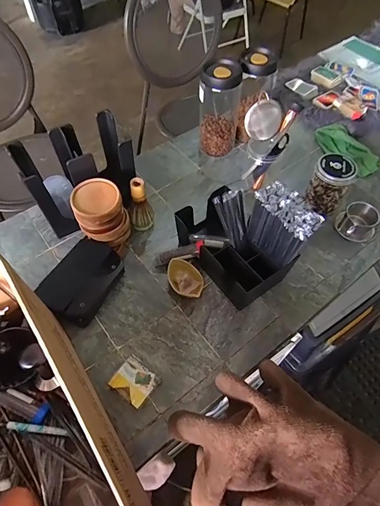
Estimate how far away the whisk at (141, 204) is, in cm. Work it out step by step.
Edge pixels: (141, 178), (142, 231)
True size ≈ 12.2 cm
Size in pixels = √((142 - 141)² + (231 - 178)²) = 53 px
Focal length ≈ 330 px
Depth = focal length · true size / size in pixels = 330 · 12.2 / 53 = 76.0 cm
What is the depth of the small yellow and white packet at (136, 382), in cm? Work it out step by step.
Edge pixels: (118, 368), (149, 395)
True size ≈ 7.4 cm
Size in pixels = √((149 - 118)² + (395 - 368)²) = 41 px
Depth = focal length · true size / size in pixels = 330 · 7.4 / 41 = 59.6 cm
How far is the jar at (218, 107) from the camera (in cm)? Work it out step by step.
Edge pixels: (223, 58), (213, 157)
True size ≈ 26.5 cm
Size in pixels = √((223 - 213)² + (157 - 58)²) = 100 px
Depth = focal length · true size / size in pixels = 330 · 26.5 / 100 = 87.5 cm
